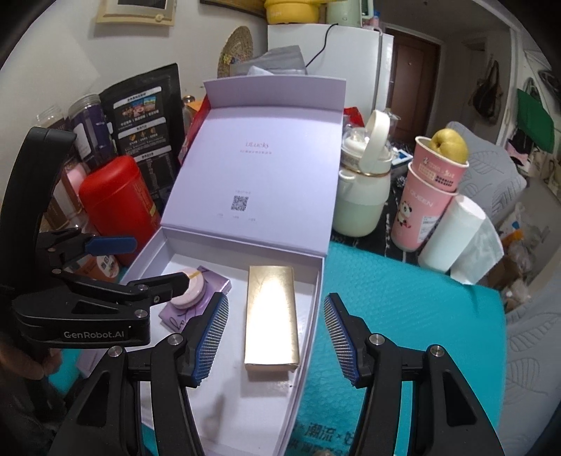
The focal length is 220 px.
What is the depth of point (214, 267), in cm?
28.8
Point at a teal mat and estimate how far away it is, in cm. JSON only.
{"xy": [403, 315], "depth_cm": 22.8}
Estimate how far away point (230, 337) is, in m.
0.22
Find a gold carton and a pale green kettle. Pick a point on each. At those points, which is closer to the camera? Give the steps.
Gold carton: at (272, 315), depth: about 17.9 cm
Pale green kettle: at (361, 199), depth: about 27.4 cm
Compare the depths: 17.9 < 27.4
Closer to the camera: gold carton
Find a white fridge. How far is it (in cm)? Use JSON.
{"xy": [350, 62], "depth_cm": 58.8}
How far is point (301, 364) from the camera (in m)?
0.18
